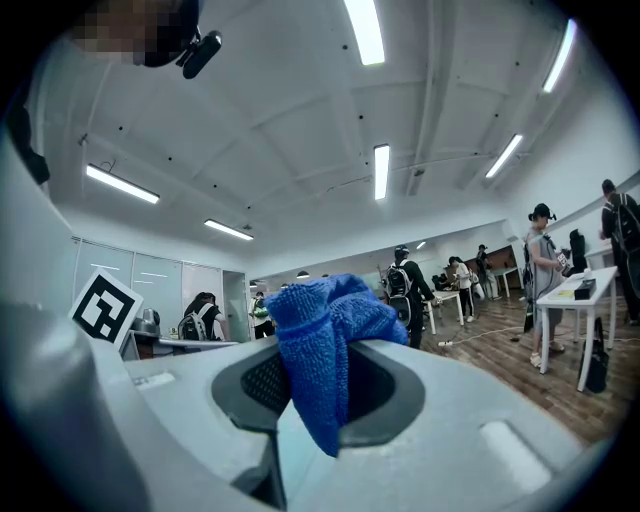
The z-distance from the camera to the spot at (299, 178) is 2.9 m.
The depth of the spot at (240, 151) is 2.0 m.
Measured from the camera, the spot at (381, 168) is 1.8 m away.
